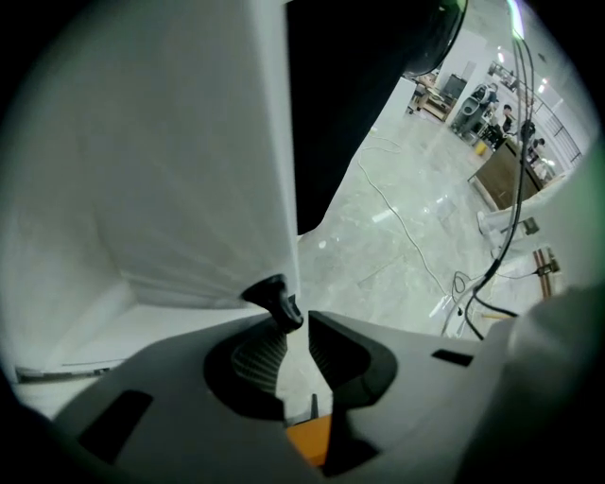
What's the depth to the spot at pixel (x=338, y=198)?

0.560 m.

